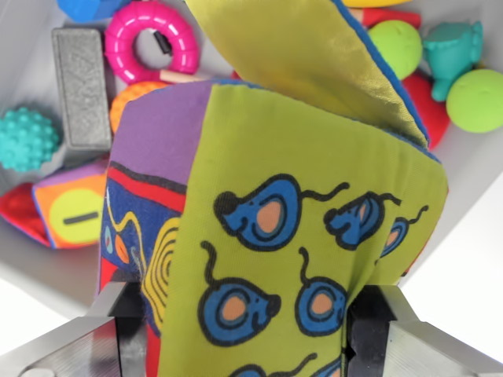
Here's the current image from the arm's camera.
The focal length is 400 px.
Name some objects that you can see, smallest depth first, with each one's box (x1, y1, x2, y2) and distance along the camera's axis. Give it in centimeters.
1. lime green ball: [446, 69, 503, 134], 38.3 cm
2. lime green ball: [369, 20, 423, 80], 38.5 cm
3. teal rubber toy: [423, 22, 483, 102], 39.0 cm
4. pink ring toy: [105, 1, 200, 84], 40.5 cm
5. orange ball: [109, 82, 168, 134], 40.8 cm
6. red ball: [402, 72, 451, 149], 41.7 cm
7. gray rectangular block: [52, 28, 112, 152], 42.0 cm
8. teal spiky ball: [0, 108, 61, 172], 42.2 cm

